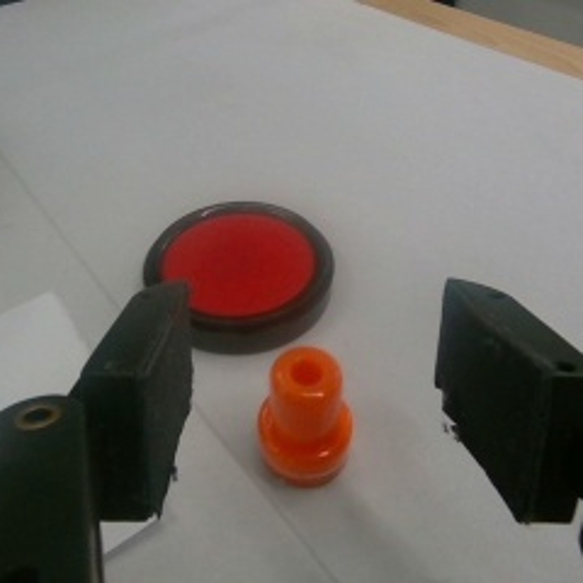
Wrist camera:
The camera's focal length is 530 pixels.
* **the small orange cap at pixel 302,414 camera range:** 5.0in
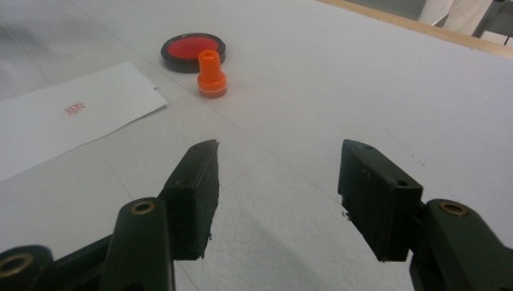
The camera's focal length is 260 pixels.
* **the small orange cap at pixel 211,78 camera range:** 9.0in
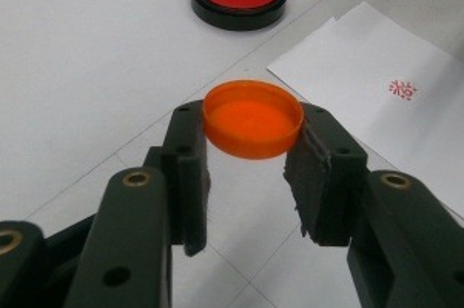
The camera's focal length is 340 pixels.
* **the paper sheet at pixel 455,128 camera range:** 7.5in
